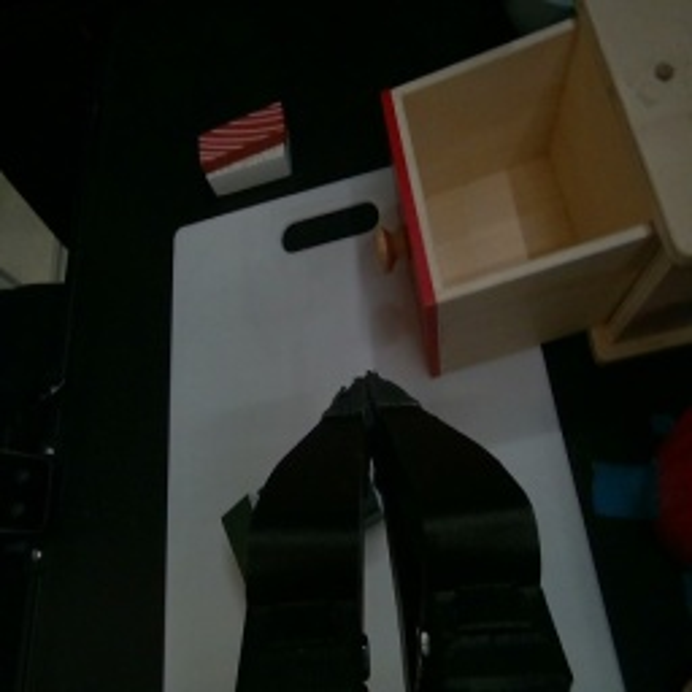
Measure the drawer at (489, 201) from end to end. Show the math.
Physical size: about 12.0 cm
Opposite edges: (406, 228), (635, 156)
Size in pixels = sqrt((635 - 406)^2 + (228 - 156)^2) = 240 px
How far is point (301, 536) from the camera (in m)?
0.072
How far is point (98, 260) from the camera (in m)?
0.398
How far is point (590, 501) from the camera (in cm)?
25.8
